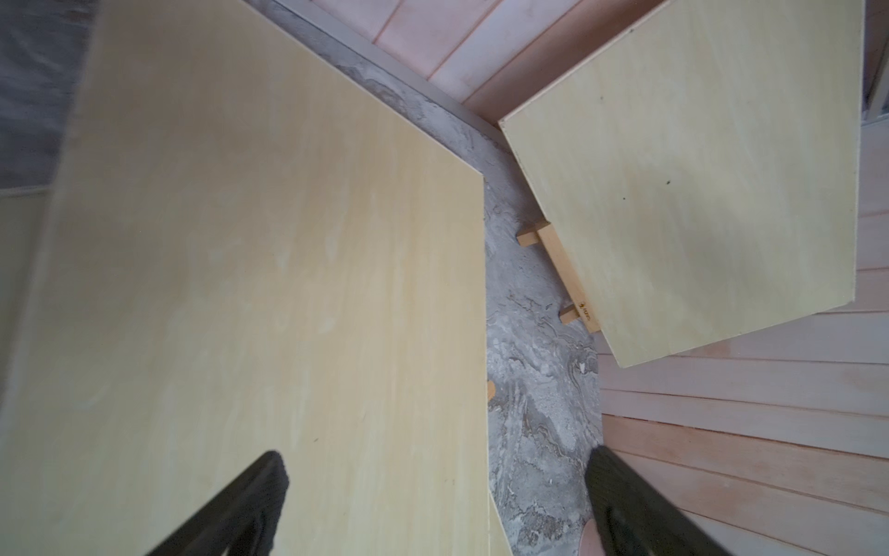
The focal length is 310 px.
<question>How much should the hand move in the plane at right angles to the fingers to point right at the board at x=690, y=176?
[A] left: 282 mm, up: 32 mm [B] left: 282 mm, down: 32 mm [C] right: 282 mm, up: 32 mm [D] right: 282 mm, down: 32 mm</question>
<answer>[C]</answer>
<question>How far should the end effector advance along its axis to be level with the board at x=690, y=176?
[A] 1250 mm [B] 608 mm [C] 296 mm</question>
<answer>[C]</answer>
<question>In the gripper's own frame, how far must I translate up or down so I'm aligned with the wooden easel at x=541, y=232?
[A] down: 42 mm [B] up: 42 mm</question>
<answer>[A]</answer>
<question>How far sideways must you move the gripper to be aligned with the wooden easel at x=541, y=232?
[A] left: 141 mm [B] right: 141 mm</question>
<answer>[B]</answer>
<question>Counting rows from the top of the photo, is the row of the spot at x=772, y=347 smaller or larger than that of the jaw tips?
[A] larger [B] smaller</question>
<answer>[B]</answer>
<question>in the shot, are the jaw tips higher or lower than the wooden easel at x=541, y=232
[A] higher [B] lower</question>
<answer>[B]</answer>
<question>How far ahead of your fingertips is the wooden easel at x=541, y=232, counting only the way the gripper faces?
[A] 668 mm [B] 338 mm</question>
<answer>[B]</answer>
